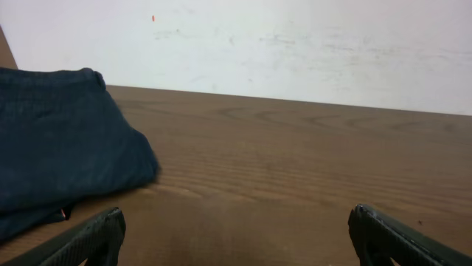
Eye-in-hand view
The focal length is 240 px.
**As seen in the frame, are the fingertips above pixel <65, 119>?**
no

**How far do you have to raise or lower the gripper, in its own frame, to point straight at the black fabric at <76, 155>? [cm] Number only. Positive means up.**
-6

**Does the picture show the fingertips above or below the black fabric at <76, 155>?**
below

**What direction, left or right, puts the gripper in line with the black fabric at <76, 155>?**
left

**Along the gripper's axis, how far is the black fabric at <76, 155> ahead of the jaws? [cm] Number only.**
15

